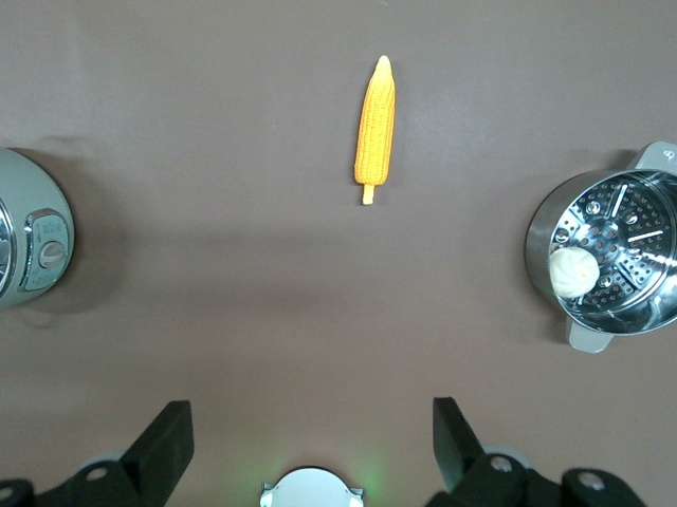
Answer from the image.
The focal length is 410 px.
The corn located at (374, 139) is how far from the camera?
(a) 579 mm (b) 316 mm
a

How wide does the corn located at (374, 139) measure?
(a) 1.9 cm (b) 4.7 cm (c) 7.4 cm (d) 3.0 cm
b

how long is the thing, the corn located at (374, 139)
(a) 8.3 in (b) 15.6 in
a

